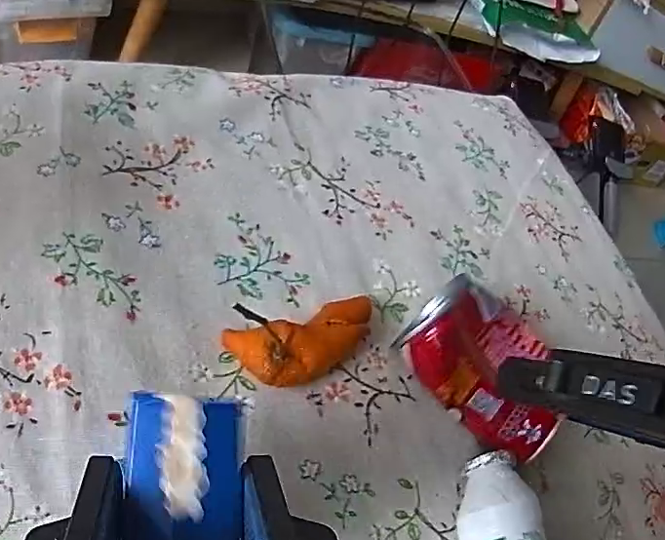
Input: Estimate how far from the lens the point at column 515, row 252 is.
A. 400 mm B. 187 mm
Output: A
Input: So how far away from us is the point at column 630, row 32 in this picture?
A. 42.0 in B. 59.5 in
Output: A
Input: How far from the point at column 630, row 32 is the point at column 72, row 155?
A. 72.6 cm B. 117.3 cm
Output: B
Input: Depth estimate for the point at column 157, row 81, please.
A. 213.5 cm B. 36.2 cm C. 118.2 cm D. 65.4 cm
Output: B
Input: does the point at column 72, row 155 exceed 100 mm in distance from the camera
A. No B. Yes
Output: B
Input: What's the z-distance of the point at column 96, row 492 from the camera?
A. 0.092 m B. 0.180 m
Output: A
